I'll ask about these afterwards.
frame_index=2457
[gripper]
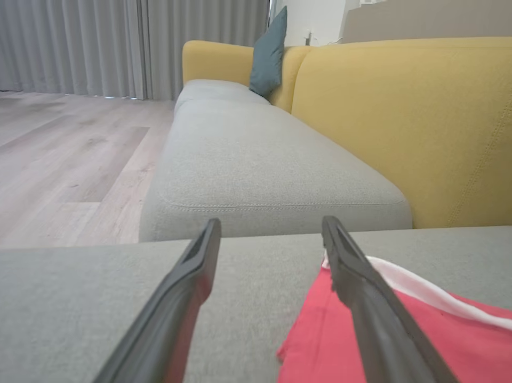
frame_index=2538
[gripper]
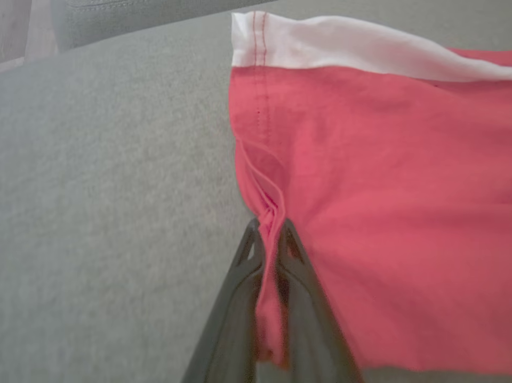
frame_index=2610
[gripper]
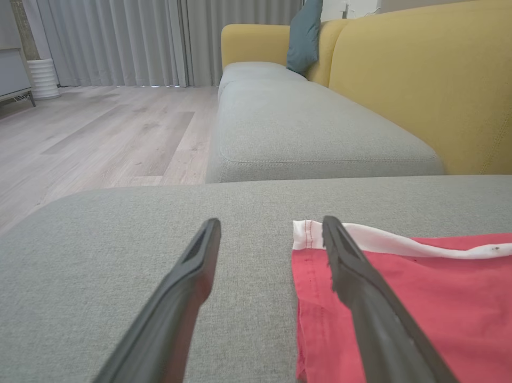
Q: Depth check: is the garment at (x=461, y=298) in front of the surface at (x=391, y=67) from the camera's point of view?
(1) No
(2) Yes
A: 2
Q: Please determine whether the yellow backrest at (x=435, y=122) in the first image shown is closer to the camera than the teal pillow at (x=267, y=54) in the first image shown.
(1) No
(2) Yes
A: 2
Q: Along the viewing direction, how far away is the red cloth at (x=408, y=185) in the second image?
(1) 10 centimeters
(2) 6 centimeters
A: 1
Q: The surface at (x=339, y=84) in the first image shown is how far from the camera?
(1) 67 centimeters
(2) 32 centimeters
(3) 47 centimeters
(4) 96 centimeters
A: 4
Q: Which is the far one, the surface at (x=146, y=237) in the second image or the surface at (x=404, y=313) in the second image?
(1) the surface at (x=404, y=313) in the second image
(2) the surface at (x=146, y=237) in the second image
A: 2
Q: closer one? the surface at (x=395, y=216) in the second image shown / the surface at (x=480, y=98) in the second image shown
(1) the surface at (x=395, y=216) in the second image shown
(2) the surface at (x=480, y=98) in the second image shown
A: 1
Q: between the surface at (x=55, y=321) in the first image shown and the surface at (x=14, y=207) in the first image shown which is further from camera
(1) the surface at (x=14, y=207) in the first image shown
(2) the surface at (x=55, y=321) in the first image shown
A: 1
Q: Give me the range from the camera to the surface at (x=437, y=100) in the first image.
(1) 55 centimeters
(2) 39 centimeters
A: 1
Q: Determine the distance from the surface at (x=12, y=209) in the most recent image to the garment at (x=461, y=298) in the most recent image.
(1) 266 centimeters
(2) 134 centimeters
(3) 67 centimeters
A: 2
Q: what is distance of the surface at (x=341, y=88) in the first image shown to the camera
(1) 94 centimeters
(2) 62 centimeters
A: 1
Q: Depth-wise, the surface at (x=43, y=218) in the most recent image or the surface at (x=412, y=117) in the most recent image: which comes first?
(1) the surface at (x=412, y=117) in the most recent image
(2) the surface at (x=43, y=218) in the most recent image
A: 2
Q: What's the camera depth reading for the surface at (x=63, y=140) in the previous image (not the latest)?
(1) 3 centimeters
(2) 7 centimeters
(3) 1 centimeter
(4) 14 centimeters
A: 4
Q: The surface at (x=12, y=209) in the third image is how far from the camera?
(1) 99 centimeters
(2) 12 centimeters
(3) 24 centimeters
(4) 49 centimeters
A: 1
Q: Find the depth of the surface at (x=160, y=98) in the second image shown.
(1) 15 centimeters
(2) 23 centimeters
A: 1
